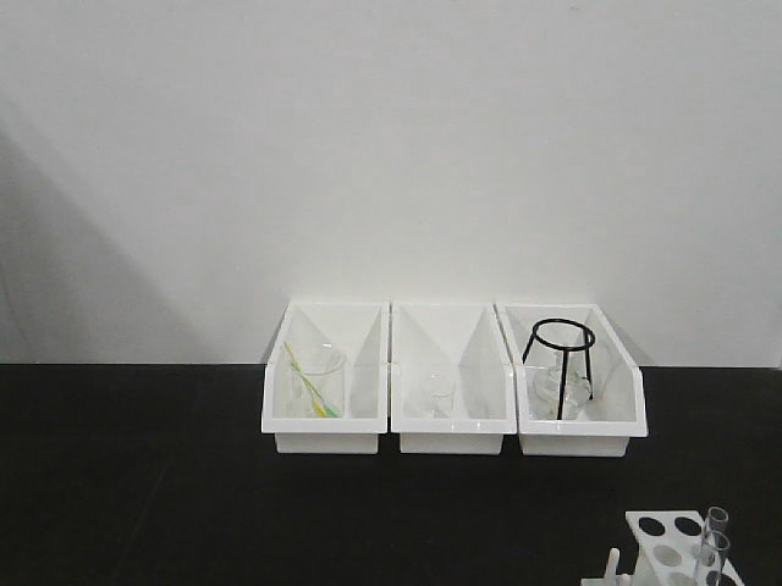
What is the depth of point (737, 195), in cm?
85.0
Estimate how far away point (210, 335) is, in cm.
94.3
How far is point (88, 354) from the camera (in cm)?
96.3
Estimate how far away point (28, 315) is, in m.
0.930
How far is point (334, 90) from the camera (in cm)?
79.4
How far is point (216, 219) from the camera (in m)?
0.863
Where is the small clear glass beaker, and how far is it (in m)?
(435, 397), 0.867 m
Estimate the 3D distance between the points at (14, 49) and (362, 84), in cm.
44.8
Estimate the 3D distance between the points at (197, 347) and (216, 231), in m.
0.203
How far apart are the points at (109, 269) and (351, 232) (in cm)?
37.3
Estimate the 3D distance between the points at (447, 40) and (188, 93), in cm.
34.9
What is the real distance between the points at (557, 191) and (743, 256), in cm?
29.7
